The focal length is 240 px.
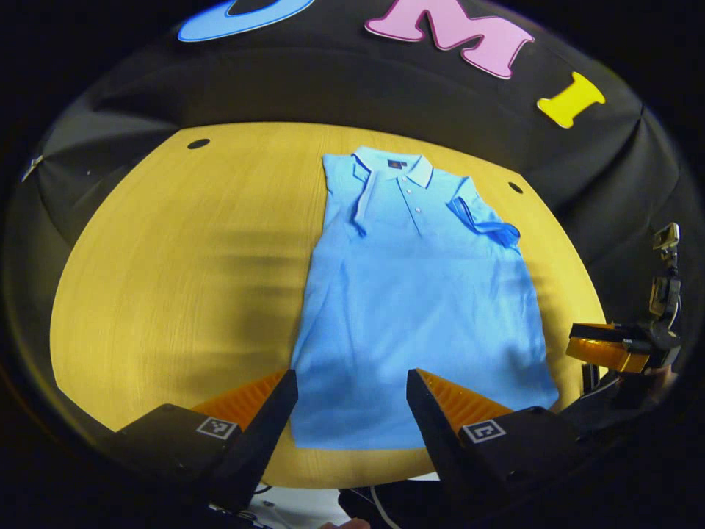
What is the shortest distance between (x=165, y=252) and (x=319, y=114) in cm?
49.9

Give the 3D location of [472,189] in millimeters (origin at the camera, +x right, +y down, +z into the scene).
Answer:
(256, -186, 442)

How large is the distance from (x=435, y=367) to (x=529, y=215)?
0.523m

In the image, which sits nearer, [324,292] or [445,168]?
[324,292]

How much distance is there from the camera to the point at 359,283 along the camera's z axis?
26.0 centimetres

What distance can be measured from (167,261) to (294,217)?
182 millimetres

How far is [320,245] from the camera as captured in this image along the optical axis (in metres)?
0.273

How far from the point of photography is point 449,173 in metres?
0.484

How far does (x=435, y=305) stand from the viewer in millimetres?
261

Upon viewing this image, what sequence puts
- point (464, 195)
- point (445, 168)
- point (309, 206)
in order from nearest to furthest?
point (309, 206) → point (464, 195) → point (445, 168)

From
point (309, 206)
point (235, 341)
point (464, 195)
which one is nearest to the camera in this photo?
point (235, 341)

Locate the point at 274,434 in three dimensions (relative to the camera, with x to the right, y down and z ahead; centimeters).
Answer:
(-4.0, 9.5, 8.3)

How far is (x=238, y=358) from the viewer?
7.46 inches

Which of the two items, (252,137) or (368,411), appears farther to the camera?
(252,137)

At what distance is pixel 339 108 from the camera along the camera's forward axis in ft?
1.507

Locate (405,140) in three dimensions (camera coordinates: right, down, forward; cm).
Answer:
(13.7, -37.8, 54.8)

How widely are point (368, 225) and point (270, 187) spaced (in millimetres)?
168

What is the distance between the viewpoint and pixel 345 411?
0.176 m

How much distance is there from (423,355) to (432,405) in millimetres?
135

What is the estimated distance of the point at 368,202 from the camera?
1.126 ft

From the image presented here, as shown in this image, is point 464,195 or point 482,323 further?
point 464,195

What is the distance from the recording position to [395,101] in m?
0.429

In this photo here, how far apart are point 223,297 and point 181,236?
12.5 cm
